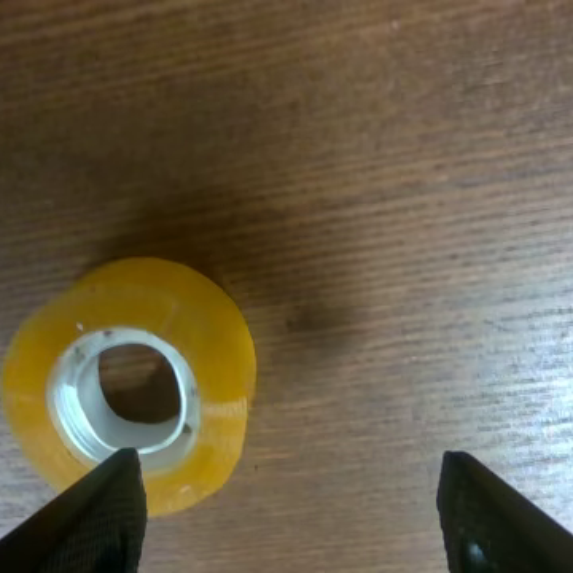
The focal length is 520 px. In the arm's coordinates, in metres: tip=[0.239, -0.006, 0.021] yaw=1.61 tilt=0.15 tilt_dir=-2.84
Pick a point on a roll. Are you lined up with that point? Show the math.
Roll: pixel (145, 301)
Spot straight below the gripper: (299, 390)
Offset right in the image ~ -0.031 m
Offset up in the image ~ 0.026 m
Image right, in the arm's axes = (cos(yaw), sin(yaw)) = (cos(1.61), sin(1.61)) = (-0.039, 0.999)
Image up, in the arm's axes = (-sin(yaw), cos(yaw)) = (-0.999, -0.039)
Move = offset right * image right + offset up * image up = -0.031 * (-0.039, 0.999) + 0.026 * (-0.999, -0.039) = (-0.025, -0.032) m
Goal = tip + move = (0.239, -0.006) + (-0.025, -0.032) = (0.214, -0.038) m
Distance to move = sqrt((-0.025)**2 + (-0.032)**2) = 0.041 m
Lined up (within 0.02 m)? 0.041 >= 0.02, so no
